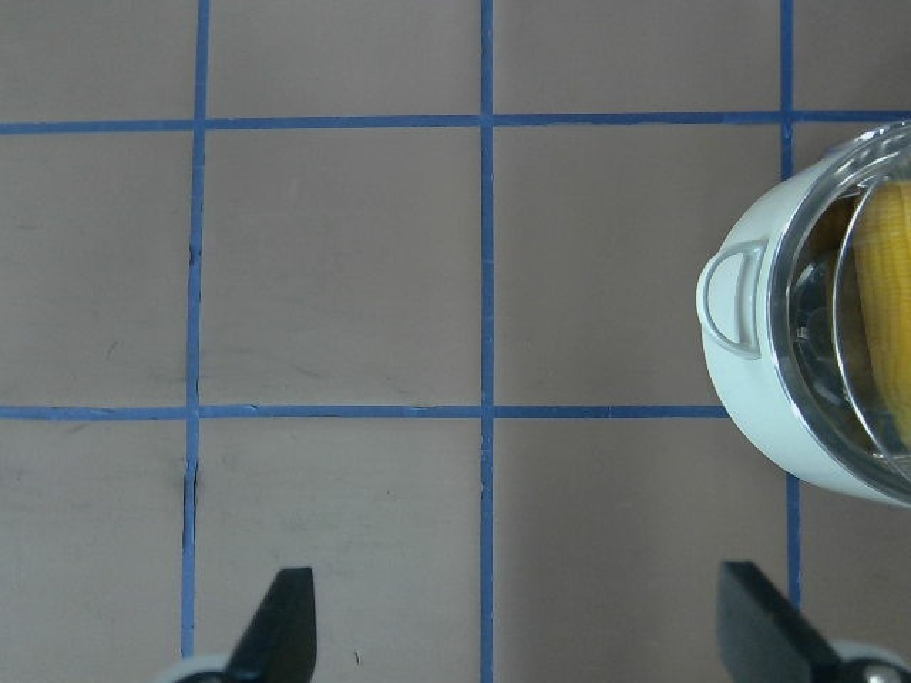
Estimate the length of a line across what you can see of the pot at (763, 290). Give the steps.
Real size ≈ 21.0 cm
Edges: (803, 171), (803, 478)
Apparent size = 478 - 171 = 307 px
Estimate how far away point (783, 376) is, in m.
0.401
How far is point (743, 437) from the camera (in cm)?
51.9
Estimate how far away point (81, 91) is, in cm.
55.7
